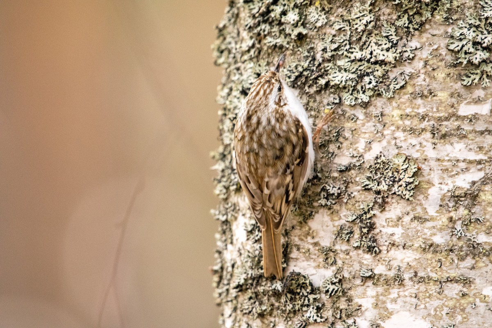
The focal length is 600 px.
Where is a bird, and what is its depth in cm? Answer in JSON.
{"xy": [271, 159], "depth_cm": 35.9}
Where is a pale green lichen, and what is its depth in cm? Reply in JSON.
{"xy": [392, 176], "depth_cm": 30.4}
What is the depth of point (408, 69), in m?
0.306
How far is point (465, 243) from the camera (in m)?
0.289
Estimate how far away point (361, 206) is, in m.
0.310
